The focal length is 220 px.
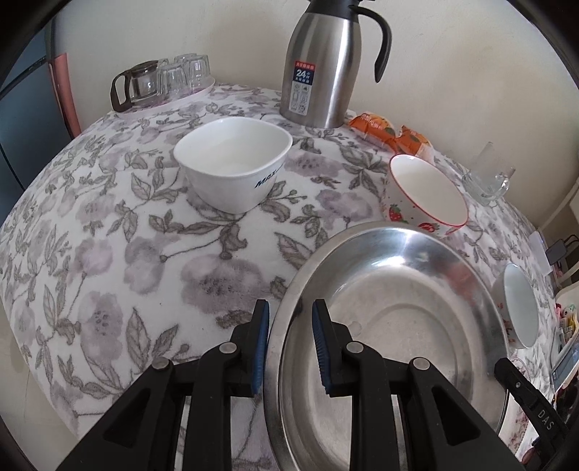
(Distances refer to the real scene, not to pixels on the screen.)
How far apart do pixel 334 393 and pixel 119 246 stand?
9.36 inches

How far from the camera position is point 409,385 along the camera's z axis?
6.1 centimetres

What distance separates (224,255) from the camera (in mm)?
200

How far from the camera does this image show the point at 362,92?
401 mm

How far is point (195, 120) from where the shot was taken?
33.0 cm

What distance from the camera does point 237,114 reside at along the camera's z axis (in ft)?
1.148

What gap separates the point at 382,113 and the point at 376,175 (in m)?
0.272

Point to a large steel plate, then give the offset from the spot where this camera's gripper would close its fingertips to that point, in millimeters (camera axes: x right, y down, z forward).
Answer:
[398, 308], offset (92, 14, 34)

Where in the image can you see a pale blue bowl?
(518, 304)

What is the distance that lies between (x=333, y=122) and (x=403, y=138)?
12.8 centimetres

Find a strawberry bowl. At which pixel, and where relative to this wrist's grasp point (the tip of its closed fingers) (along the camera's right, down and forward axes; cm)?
(427, 196), offset (19.0, -10.7, 12.5)

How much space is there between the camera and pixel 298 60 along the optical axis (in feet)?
0.845

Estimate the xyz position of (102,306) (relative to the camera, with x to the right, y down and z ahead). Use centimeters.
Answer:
(-17.9, 5.5, 15.2)

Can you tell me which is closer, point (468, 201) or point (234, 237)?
point (234, 237)

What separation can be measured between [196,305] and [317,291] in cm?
10.4

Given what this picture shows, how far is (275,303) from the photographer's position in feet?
0.598

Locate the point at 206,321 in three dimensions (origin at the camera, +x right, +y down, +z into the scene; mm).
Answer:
(-67, 59, 166)

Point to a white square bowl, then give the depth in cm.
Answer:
(232, 163), 25.8 cm

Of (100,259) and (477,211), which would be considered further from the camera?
(477,211)

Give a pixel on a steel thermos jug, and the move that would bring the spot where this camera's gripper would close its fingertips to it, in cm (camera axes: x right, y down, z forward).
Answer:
[322, 65], offset (5.3, -31.7, 12.2)

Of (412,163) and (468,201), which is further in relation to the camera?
(468,201)

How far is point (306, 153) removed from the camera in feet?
0.922
